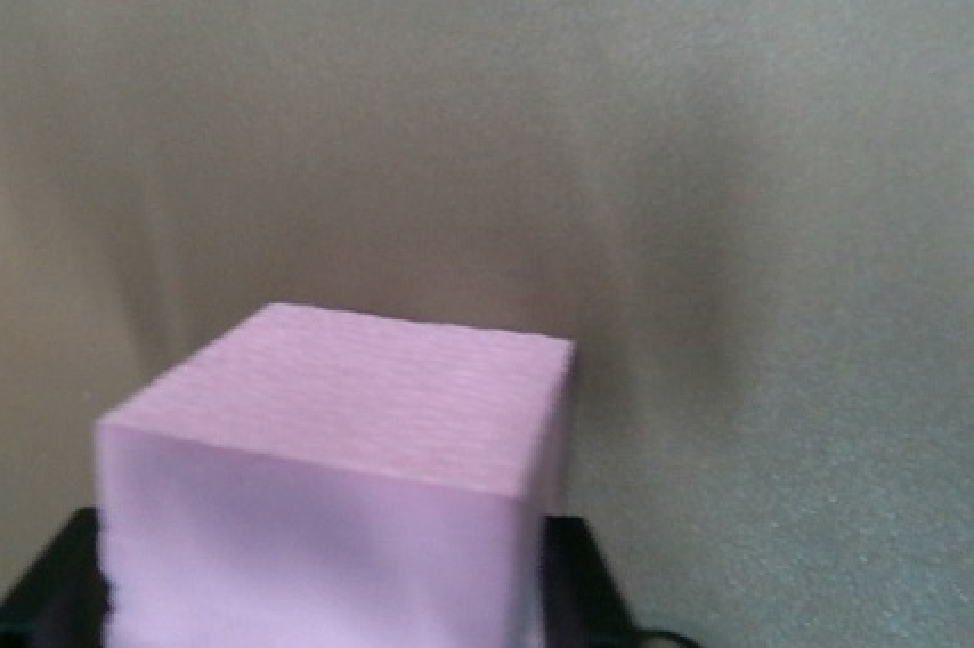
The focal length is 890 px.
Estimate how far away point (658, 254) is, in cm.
15.3
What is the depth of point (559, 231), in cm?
15.7
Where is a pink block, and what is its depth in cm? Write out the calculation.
Pixel: (325, 491)
Opposite edges: (101, 541), (537, 541)
Apparent size = 537 - 101 = 436 px
Actual size ~ 6.0 cm
Distance from the camera = focal length * actual size / apparent size = 890 * 6.0 / 436 = 12.2 cm
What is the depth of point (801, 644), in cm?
15.9
